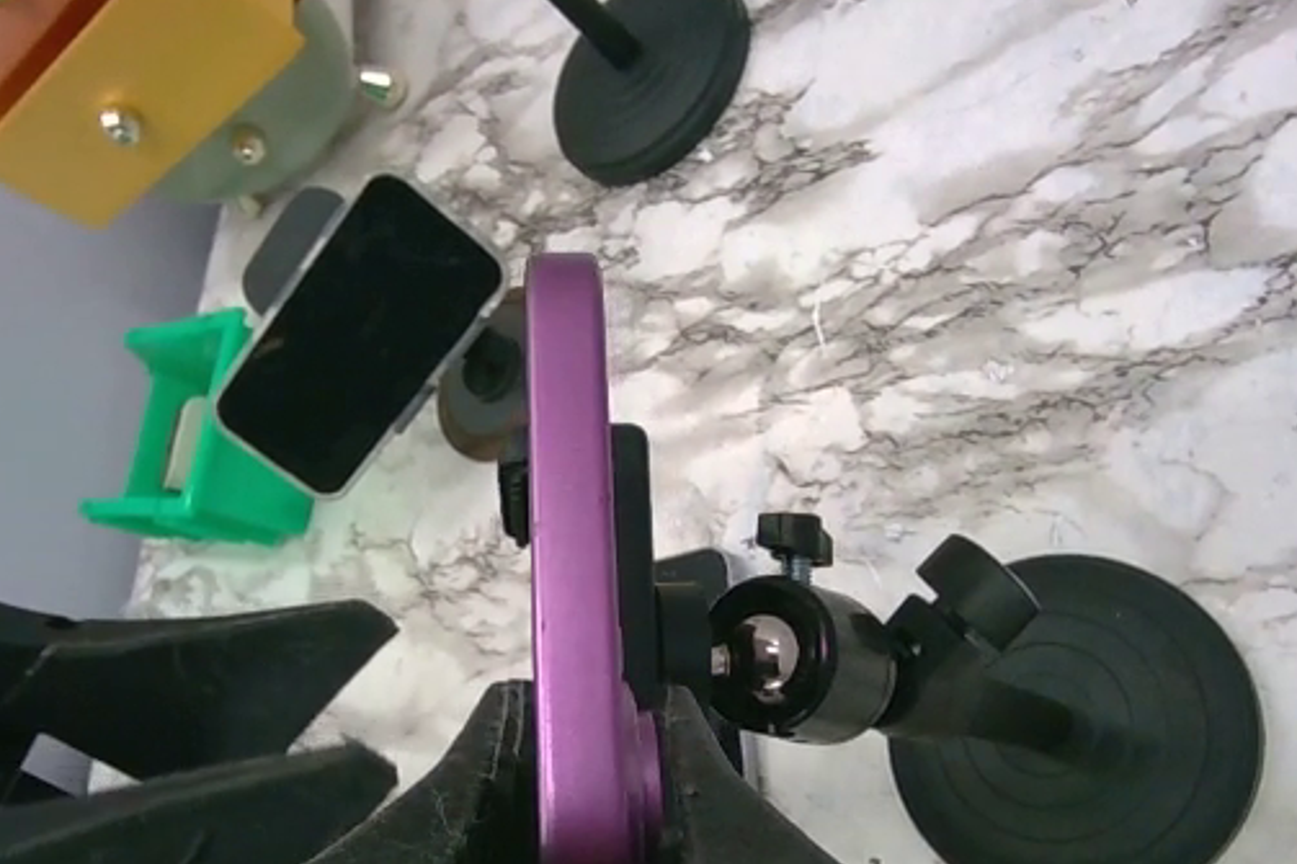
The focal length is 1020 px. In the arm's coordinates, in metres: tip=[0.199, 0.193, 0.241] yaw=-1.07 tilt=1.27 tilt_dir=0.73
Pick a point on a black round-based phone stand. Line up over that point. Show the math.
Black round-based phone stand: at (1130, 813)
Spot straight below the gripper: (1043, 817)
Error right in the picture ≈ 0.026 m
Error up in the picture ≈ -0.001 m
Picture right, in the arm's axes = (cos(yaw), sin(yaw)) = (cos(-1.07), sin(-1.07)) = (0.480, -0.877)
Picture up, in the arm's axes = (-sin(yaw), cos(yaw)) = (0.877, 0.480)
Move = error right × picture right + error up × picture up = 0.026 × (0.480, -0.877) + (-0.001) × (0.877, 0.480) = (0.012, -0.023) m
New position = tip + move = (0.199, 0.193) + (0.012, -0.023) = (0.211, 0.170) m
Distance to move = √(0.012² + (-0.023)²) = 0.026 m
Already lined up (within 0.02 m)? 0.026 ≥ 0.02, so no
